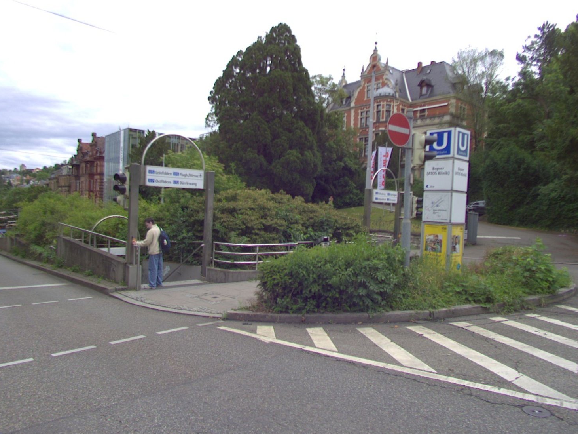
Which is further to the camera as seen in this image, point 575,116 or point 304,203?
point 575,116

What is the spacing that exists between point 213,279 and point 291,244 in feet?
8.31

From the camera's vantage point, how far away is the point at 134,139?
225 feet

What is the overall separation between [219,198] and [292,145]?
78.2 feet

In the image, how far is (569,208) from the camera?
2883cm

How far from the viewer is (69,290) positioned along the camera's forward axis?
10200 mm

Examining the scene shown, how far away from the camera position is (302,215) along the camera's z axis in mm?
14015

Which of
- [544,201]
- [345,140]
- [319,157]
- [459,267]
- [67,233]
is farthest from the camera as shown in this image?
[345,140]

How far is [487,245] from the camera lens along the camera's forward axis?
1318 centimetres

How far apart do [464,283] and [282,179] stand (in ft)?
110

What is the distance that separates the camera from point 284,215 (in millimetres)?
12604

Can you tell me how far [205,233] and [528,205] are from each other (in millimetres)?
29620

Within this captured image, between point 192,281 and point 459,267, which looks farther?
point 192,281

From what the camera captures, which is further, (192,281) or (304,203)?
(304,203)

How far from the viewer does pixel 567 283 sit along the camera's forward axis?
7.61m

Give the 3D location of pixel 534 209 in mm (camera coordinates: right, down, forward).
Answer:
(19351, -588, 31547)

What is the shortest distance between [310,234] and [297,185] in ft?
74.5

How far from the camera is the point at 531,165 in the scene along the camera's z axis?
102ft

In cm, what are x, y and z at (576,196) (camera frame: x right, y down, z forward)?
(2064, -145, 2878)

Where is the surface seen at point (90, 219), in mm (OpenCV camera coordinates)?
(-8572, 96, 16858)

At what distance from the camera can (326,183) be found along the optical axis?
143 ft

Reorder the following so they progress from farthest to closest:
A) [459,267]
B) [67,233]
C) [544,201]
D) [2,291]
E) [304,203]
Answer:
[544,201] > [67,233] > [304,203] > [2,291] > [459,267]

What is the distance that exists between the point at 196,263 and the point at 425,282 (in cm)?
708
